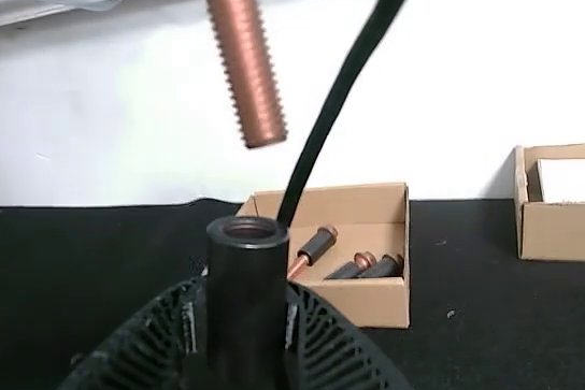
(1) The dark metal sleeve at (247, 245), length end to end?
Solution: 1.5 inches.
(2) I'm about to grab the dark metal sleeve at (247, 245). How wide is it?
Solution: 0.7 inches.
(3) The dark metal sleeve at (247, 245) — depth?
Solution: 4.1 inches.
